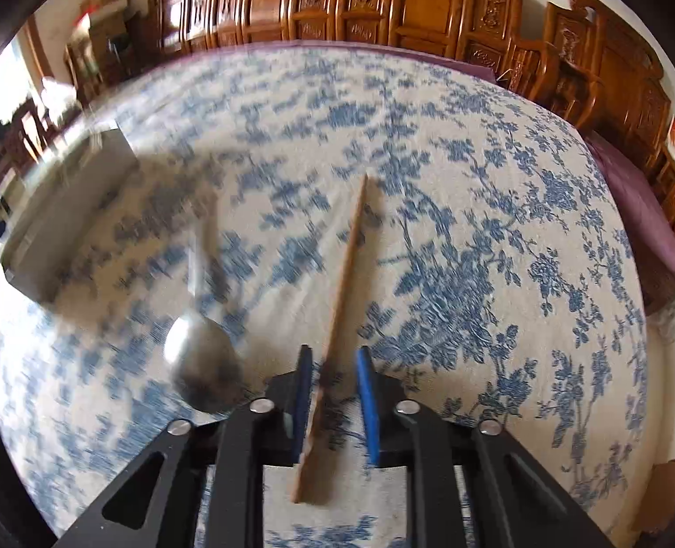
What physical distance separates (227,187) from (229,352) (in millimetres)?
131

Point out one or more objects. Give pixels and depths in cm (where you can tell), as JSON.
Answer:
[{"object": "tray", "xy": [70, 201]}, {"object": "chopstick", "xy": [349, 264], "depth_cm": 15.5}, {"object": "spoon", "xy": [204, 369]}]

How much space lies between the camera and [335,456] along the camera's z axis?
0.348 ft

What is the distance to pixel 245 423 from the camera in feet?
0.21

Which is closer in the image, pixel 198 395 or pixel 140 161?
pixel 198 395

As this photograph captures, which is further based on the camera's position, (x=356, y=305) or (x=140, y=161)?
(x=140, y=161)

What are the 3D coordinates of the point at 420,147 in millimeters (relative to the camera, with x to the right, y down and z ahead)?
(73, -112, 214)

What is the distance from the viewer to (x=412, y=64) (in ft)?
1.15

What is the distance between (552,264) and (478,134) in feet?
0.53

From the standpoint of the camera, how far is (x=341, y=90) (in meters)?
0.28

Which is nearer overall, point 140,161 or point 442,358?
point 442,358

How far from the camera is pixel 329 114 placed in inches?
9.58

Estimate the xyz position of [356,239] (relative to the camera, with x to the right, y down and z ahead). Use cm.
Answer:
(1.2, -2.1, 16.5)

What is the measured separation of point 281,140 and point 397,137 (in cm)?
10.4

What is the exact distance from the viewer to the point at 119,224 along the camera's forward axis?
183 millimetres

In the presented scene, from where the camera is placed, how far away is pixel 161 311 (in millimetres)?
143

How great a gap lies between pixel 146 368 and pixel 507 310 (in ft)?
0.72

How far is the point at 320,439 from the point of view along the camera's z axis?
11.0cm
